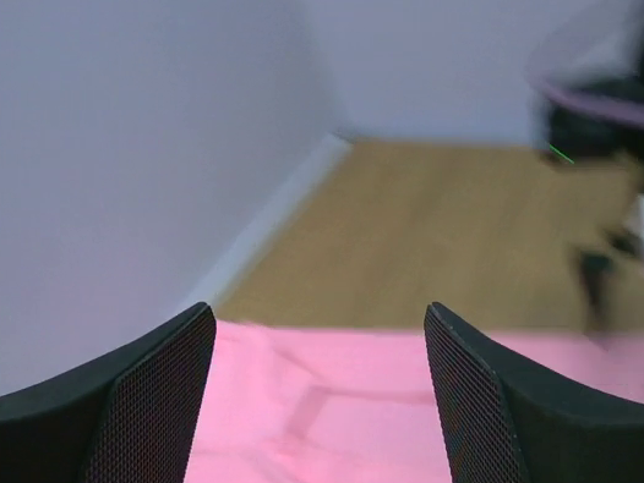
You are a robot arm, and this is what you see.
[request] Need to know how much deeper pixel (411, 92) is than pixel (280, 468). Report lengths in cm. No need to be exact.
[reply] Looks like 35 centimetres.
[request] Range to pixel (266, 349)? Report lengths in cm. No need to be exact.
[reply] Approximately 64 centimetres.
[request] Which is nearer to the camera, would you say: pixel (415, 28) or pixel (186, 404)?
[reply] Pixel (186, 404), by the look of it.
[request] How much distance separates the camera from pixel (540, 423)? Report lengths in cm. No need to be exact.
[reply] 6 centimetres or so.
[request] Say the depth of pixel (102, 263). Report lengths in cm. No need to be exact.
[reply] I'd say 63 centimetres.
